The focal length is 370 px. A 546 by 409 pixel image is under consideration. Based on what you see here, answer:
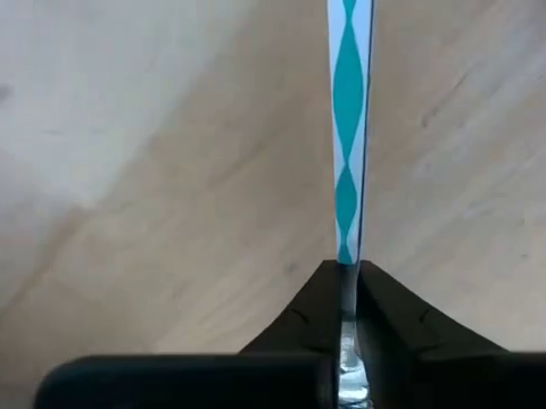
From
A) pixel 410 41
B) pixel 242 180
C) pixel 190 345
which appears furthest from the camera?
pixel 190 345

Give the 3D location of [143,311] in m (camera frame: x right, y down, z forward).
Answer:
(-0.050, 0.042, 0.147)

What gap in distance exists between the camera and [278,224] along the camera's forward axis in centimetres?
12.9

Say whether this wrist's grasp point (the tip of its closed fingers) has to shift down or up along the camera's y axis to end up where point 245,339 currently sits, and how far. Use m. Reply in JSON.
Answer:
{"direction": "down", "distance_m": 0.035}

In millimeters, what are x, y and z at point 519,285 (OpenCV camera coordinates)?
(100, 33, 139)

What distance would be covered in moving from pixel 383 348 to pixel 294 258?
6.7 cm

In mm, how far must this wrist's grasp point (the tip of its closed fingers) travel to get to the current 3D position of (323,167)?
35

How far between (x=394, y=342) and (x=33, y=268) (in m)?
0.131

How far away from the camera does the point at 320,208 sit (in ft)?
0.415

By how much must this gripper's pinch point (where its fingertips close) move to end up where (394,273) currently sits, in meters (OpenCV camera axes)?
(0.026, 0.006, 0.030)

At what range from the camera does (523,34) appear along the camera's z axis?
100 mm

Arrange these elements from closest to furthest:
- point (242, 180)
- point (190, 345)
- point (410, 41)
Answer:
point (410, 41)
point (242, 180)
point (190, 345)

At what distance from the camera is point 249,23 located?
10.2 centimetres

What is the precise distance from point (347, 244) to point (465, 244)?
0.064 metres

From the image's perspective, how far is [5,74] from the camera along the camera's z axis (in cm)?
11.1

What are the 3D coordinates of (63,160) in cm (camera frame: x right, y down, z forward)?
(-6.5, -1.4, 12.1)

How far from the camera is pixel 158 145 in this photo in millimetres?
118

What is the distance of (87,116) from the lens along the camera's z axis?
115 millimetres

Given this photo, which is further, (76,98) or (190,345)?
(190,345)

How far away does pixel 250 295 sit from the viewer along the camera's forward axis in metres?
0.143

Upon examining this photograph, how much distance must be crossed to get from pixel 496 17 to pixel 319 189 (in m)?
0.072

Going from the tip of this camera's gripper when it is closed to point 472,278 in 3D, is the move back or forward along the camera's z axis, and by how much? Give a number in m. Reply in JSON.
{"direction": "forward", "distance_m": 0.030}

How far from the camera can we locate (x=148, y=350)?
0.157m

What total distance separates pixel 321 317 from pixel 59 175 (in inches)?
3.89

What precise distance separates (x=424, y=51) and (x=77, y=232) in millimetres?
127

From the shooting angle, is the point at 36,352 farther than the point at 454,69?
Yes
